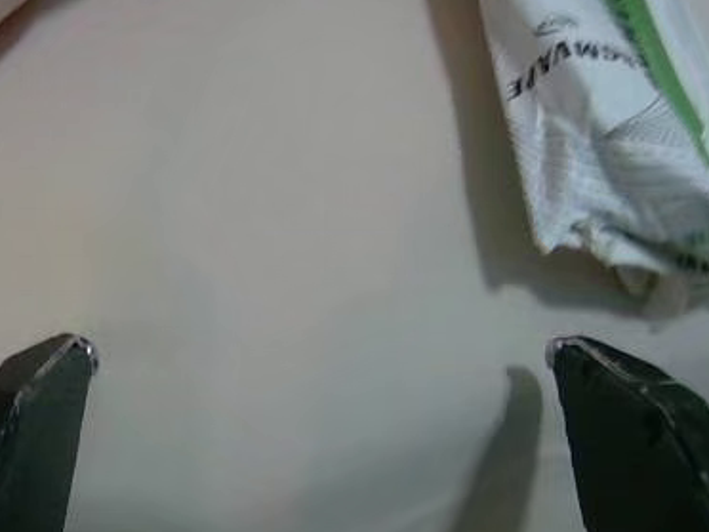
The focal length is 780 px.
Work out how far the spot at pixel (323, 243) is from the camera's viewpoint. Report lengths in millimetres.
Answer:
134 mm.
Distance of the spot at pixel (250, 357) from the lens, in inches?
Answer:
4.8 in.
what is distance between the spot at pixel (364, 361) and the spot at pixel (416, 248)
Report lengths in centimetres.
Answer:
2.3 cm.
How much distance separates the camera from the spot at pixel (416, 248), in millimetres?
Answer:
138 mm.
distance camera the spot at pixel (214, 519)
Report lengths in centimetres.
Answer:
11.7 cm.
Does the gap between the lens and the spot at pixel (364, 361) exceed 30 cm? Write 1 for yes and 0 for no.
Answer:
0
